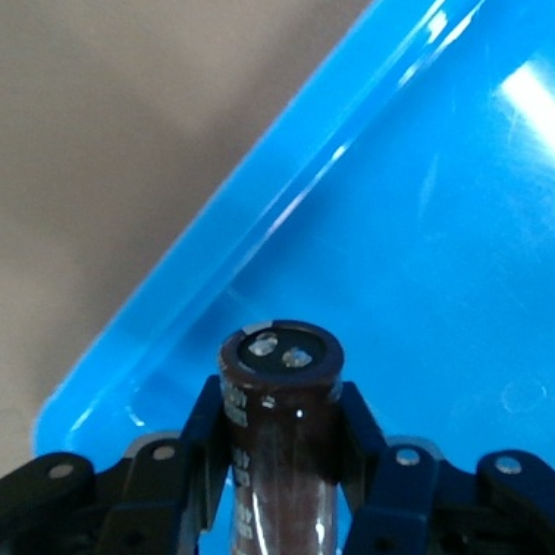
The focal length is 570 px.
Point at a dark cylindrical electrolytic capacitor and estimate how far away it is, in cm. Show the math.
Position in the image: (281, 366)
Edges: (232, 440), (338, 440)
Size in pixels = 338 − 232 = 106 px
Real size ≈ 2.5 cm
Distance = focal length × real size ÷ size in pixels = 570 × 2.5 ÷ 106 = 13.4 cm
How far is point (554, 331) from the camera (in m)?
0.202
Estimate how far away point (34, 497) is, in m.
0.102
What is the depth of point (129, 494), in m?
0.101
